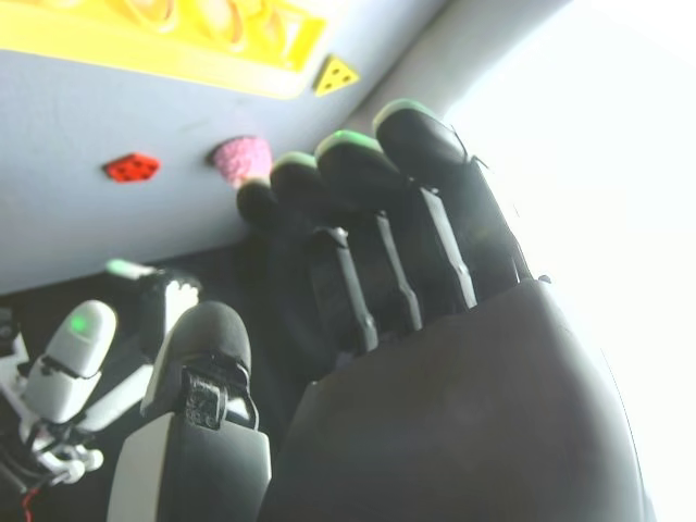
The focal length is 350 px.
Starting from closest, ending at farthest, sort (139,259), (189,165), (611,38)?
1. (611,38)
2. (189,165)
3. (139,259)

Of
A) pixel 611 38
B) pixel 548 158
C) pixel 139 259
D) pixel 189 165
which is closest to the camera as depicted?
pixel 611 38

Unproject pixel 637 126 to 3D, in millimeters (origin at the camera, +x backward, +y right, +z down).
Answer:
(-269, 207, -112)

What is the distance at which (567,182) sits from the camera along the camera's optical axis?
332 mm

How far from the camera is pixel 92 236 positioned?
1.527ft

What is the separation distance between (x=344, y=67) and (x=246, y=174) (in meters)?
0.16

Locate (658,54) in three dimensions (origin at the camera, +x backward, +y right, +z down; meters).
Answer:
(-0.243, 0.204, -0.153)

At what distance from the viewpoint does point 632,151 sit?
28.0 centimetres

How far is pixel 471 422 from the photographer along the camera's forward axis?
0.197ft

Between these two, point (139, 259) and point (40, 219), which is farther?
point (139, 259)

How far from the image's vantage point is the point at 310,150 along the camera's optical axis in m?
0.51

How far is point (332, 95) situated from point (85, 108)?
0.771 ft

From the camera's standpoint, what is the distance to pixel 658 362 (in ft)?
1.13

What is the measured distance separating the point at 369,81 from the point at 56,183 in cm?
34.0

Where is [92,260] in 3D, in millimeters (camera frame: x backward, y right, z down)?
(-531, -419, -16)

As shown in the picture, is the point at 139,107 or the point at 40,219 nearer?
the point at 139,107

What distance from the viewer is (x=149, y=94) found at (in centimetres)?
29.0

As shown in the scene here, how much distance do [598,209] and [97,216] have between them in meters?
0.55

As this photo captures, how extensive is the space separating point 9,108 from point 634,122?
464mm

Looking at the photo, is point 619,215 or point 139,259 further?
point 139,259

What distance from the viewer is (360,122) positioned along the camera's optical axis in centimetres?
46.3

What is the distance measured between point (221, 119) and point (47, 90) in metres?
0.14

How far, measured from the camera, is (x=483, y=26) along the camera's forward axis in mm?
320
